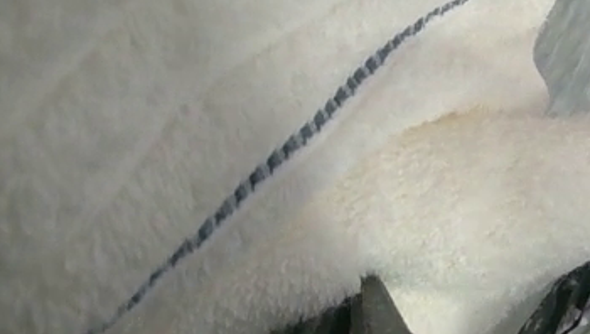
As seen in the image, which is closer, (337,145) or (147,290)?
(147,290)

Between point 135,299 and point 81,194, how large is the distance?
19 millimetres

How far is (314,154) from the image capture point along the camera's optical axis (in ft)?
0.419

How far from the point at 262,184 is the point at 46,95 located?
0.042 m

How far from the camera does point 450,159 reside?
0.468 ft

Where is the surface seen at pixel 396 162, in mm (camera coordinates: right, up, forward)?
(20, 1, 139)

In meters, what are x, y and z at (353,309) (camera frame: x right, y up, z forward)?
(0.010, -0.024, 0.120)

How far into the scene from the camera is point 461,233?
14.0cm

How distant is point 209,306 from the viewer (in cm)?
11.4

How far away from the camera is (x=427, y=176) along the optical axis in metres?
0.139

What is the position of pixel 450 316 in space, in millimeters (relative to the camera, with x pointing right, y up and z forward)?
(34, -33, 156)

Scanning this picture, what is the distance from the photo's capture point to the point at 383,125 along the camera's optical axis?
0.140m

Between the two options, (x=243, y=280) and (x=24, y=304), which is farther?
(x=243, y=280)

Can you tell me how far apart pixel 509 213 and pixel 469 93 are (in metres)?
0.031

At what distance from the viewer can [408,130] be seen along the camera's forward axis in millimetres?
146

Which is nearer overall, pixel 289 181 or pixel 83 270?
pixel 83 270

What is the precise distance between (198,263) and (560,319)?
47.6cm

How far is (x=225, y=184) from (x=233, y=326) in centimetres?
2.2

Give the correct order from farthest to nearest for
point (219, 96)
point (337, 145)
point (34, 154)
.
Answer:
point (337, 145), point (219, 96), point (34, 154)

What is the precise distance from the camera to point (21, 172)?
0.287 feet

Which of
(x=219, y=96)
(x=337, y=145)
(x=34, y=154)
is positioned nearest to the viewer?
(x=34, y=154)

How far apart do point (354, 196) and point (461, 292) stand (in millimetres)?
35

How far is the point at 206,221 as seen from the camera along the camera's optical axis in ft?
0.369
